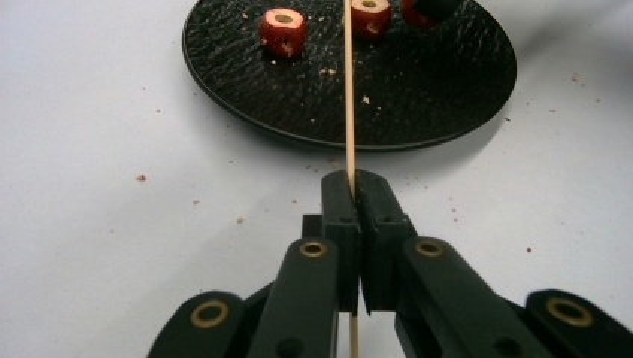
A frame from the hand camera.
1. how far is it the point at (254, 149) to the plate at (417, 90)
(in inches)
Close to 4.0 in.
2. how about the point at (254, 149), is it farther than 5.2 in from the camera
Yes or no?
yes
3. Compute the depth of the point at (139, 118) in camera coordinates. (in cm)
It's about 18.4 cm away.
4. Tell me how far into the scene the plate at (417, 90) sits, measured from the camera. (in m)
Roughly 0.193 m from the viewpoint.
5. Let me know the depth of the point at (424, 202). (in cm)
The camera is 16.1 cm from the point at (424, 202).
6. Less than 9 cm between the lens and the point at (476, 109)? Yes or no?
no
